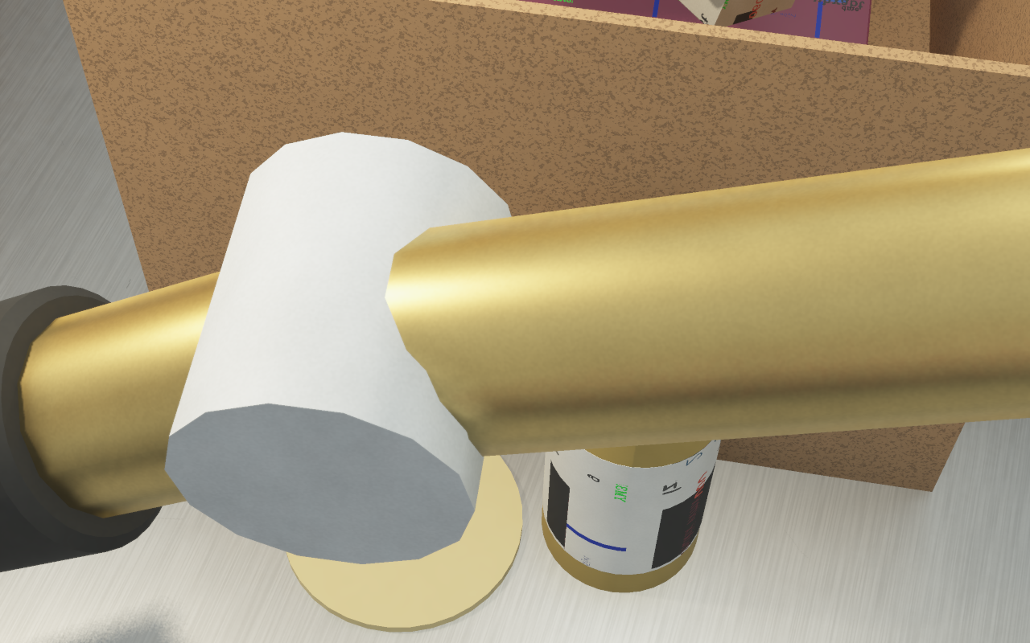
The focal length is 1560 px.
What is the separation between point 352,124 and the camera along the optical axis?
1.576 feet

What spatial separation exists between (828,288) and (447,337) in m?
0.070

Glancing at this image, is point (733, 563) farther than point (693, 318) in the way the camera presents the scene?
Yes

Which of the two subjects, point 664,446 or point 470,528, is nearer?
point 664,446

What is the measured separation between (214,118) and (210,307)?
19.6 cm

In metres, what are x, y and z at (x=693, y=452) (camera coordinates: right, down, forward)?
(0.057, 0.042, 0.497)

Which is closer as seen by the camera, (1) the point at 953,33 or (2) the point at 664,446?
(2) the point at 664,446

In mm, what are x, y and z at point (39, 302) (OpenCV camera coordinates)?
(-104, -4, 342)

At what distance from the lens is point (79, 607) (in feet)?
1.847

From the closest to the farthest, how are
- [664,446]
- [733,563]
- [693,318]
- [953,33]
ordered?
[693,318] → [664,446] → [733,563] → [953,33]

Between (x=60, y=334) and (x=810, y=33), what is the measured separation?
40.7 centimetres

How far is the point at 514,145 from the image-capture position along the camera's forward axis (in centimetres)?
47.6

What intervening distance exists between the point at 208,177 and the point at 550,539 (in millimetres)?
181

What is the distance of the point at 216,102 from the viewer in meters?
0.483

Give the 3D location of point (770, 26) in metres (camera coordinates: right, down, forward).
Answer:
(0.107, -0.124, 0.652)

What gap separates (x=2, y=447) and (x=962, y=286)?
19.6 centimetres

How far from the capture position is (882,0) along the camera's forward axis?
29.54 inches

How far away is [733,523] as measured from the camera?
23.11 inches

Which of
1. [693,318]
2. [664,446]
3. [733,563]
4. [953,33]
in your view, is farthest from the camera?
[953,33]

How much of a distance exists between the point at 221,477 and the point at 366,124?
202 millimetres

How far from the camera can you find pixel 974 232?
9.84 inches

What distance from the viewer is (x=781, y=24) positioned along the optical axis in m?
0.653

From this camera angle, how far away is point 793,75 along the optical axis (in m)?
0.433
